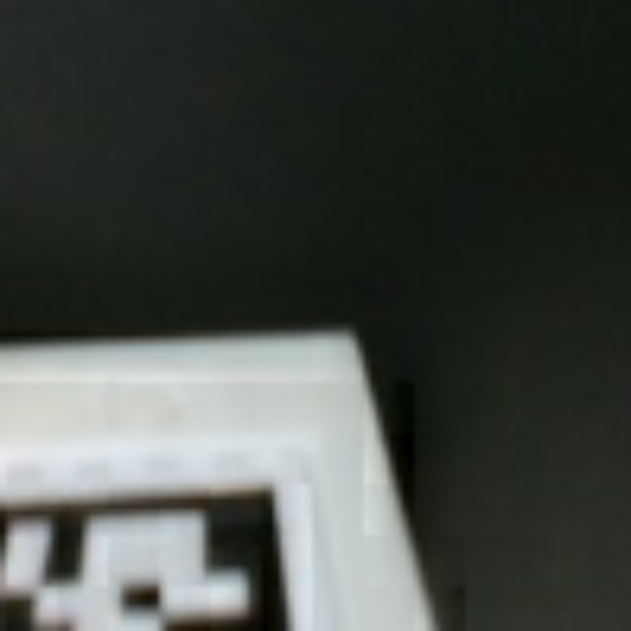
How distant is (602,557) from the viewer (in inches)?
4.00

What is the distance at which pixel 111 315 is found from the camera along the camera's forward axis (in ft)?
0.296

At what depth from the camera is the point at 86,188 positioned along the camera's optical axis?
88 mm

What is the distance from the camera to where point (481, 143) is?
0.305ft

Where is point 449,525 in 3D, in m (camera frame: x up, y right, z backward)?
(-0.011, 0.013, -0.099)

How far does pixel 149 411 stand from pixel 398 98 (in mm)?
28

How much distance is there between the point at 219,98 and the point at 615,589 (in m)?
0.048

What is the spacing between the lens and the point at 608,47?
0.306 ft

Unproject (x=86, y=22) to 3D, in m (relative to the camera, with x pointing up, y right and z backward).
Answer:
(0.014, -0.020, -0.086)

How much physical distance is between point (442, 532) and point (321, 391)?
0.021m

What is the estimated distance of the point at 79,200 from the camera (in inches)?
3.47

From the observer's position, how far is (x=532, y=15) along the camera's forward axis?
92 mm

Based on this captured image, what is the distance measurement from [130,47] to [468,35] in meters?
0.030

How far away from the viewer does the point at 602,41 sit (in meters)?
0.093

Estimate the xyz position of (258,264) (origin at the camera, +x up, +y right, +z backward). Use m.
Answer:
(0.003, -0.005, -0.092)

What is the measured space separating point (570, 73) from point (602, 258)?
0.42 inches

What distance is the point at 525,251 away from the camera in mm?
95

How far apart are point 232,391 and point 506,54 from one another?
3.0 cm
